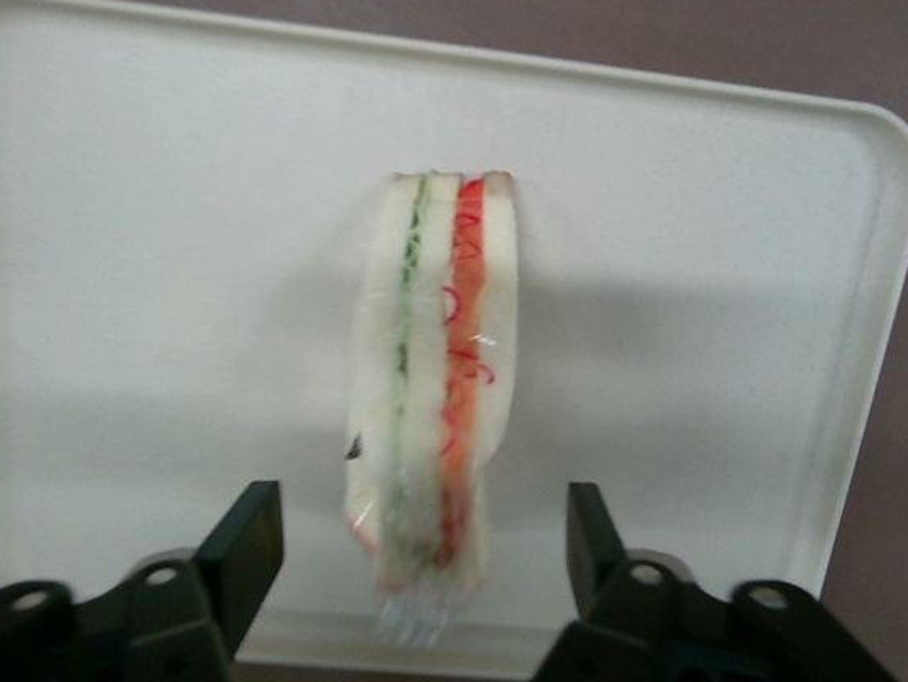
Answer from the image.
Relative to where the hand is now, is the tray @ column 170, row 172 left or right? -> Confirmed: left.
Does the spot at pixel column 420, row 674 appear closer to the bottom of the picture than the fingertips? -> Yes.
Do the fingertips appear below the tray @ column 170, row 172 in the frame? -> Yes.
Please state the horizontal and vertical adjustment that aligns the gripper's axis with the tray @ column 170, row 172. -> Move the gripper 105 millimetres to the left and 88 millimetres up.
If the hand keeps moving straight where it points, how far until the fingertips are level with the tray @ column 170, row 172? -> Roughly 93 millimetres.
